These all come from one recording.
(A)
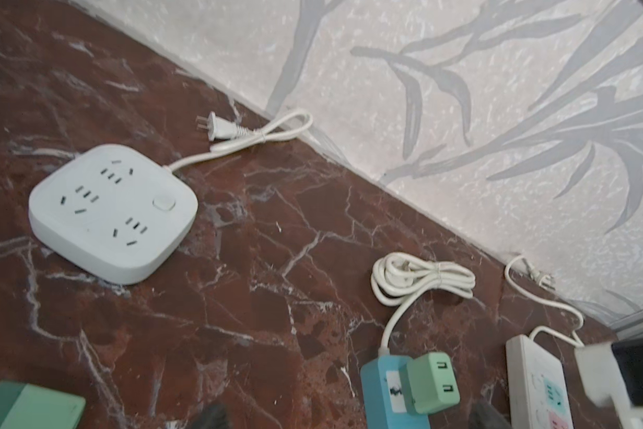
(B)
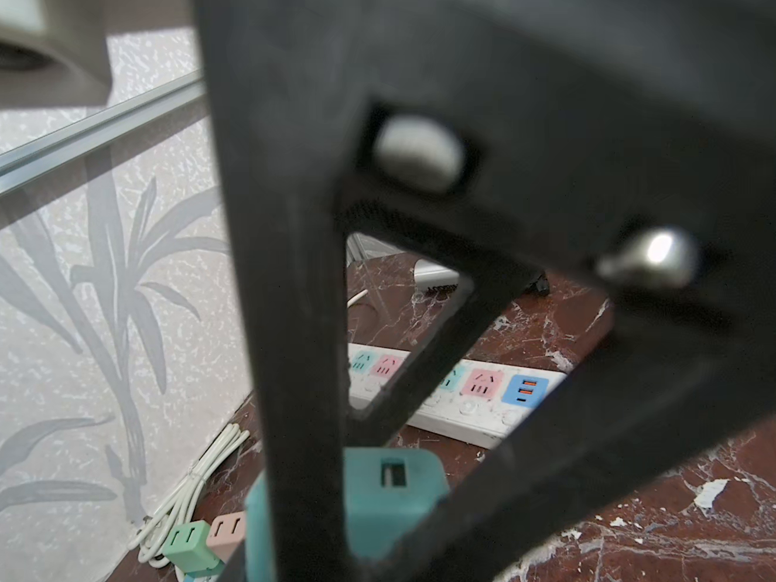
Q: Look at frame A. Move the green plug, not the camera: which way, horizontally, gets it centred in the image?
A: left
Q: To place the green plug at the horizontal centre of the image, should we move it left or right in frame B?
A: right
